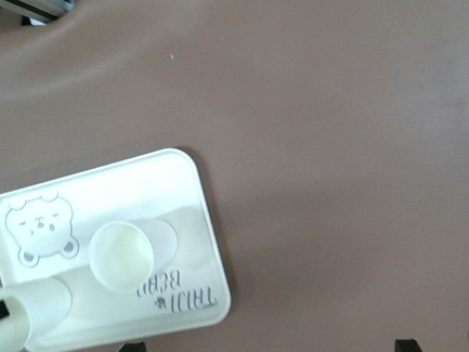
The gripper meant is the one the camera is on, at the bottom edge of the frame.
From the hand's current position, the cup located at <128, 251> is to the left.
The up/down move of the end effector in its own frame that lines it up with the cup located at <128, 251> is 0.042 meters down.
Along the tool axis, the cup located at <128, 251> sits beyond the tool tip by 0.311 meters.
